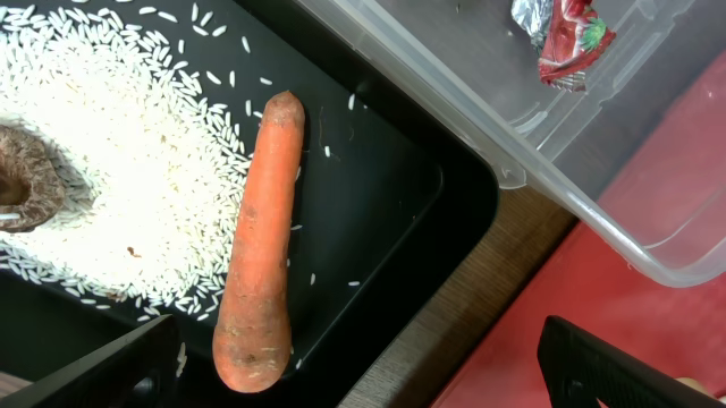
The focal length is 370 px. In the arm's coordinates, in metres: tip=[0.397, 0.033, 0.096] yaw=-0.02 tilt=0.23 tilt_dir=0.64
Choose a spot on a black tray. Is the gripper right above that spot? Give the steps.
Black tray: pixel (397, 200)
Where the gripper would land: (327, 208)
Gap right in the image ~ 0.038 m
Gap up in the image ~ 0.003 m
Image right, in the arm's axes = (cos(yaw), sin(yaw)) = (cos(-0.02), sin(-0.02)) = (1.000, -0.020)
Image up, in the arm's axes = (-sin(yaw), cos(yaw)) = (0.020, 1.000)
Move = gap right * image right + gap up * image up = 0.038 * (1.000, -0.020) + 0.003 * (0.020, 1.000) = (0.038, 0.002) m
Target = tip + move = (0.397, 0.033) + (0.038, 0.002) = (0.435, 0.035) m
Distance to move = sqrt(0.038**2 + 0.002**2) = 0.038 m
Lined up (within 0.02 m)? 0.038 >= 0.02, so no
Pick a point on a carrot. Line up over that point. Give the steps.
Carrot: pixel (251, 346)
Where the gripper would land: (327, 208)
Gap right in the image ~ -0.039 m
Gap up in the image ~ -0.055 m
Image right, in the arm's axes = (cos(yaw), sin(yaw)) = (cos(-0.02), sin(-0.02)) = (1.000, -0.020)
Image up, in the arm's axes = (-sin(yaw), cos(yaw)) = (0.020, 1.000)
Move = gap right * image right + gap up * image up = -0.039 * (1.000, -0.020) + (-0.055) * (0.020, 1.000) = (-0.040, -0.054) m
Target = tip + move = (0.397, 0.033) + (-0.040, -0.054) = (0.357, -0.021) m
Distance to move = sqrt((-0.040)**2 + (-0.054)**2) = 0.067 m
Lined up to begin with (within 0.02 m)? 0.067 >= 0.02, so no
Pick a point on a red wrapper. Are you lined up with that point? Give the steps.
Red wrapper: pixel (581, 37)
Where the gripper would land: (327, 208)
Gap right in the image ~ 0.108 m
Gap up in the image ~ 0.082 m
Image right, in the arm's axes = (cos(yaw), sin(yaw)) = (cos(-0.02), sin(-0.02)) = (1.000, -0.020)
Image up, in the arm's axes = (-sin(yaw), cos(yaw)) = (0.020, 1.000)
Move = gap right * image right + gap up * image up = 0.108 * (1.000, -0.020) + 0.082 * (0.020, 1.000) = (0.110, 0.080) m
Target = tip + move = (0.397, 0.033) + (0.110, 0.080) = (0.507, 0.113) m
Distance to move = sqrt(0.110**2 + 0.080**2) = 0.136 m
Lined up (within 0.02 m)? 0.136 >= 0.02, so no
